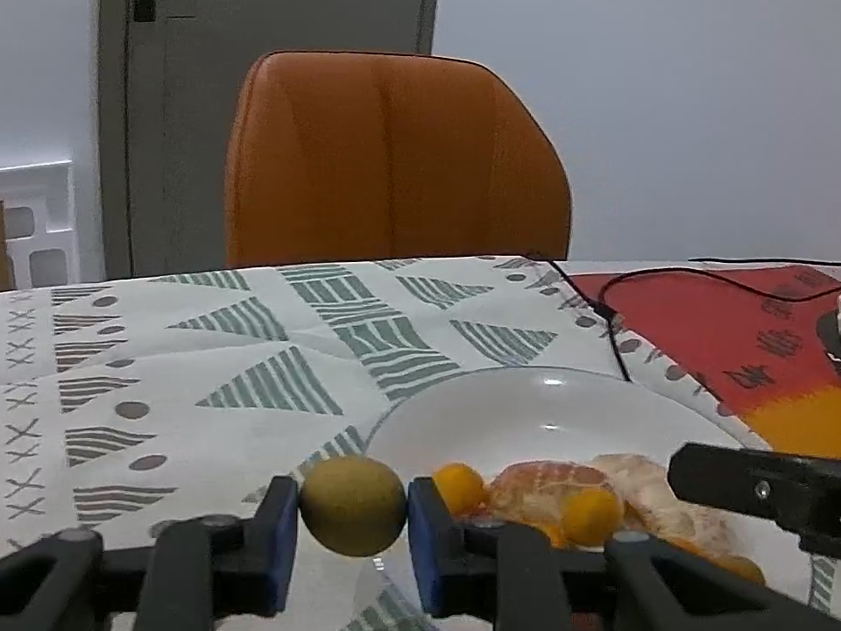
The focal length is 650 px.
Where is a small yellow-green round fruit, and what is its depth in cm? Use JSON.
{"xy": [350, 498], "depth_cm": 13.9}
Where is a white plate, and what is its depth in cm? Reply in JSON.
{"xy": [486, 419], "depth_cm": 31.8}
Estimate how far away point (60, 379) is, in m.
0.354
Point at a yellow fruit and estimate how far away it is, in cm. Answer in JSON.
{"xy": [593, 514], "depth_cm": 23.4}
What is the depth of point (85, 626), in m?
0.078
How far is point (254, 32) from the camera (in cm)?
150.1
